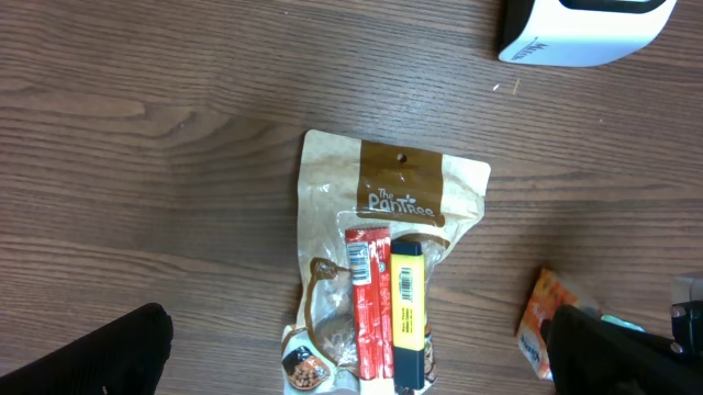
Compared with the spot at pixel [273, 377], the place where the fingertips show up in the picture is higher.
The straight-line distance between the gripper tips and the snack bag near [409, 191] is 18.9 centimetres.
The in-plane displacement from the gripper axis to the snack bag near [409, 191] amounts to 4.4 centimetres right and 4.4 centimetres down.
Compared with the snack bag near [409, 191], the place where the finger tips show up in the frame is lower.
